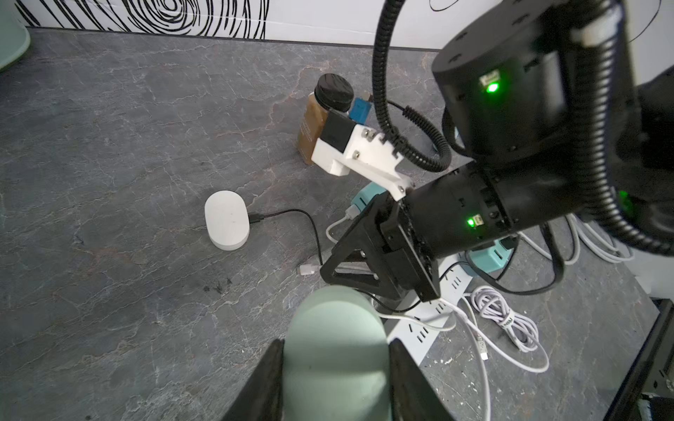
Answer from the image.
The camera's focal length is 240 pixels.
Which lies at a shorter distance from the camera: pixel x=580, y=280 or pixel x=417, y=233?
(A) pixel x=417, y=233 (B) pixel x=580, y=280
(A) pixel x=417, y=233

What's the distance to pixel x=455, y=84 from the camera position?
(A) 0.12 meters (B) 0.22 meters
(A) 0.12 meters

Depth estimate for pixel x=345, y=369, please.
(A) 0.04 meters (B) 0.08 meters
(B) 0.08 meters

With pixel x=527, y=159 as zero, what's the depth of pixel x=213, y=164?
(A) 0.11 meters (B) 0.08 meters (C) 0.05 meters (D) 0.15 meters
(D) 0.15 meters

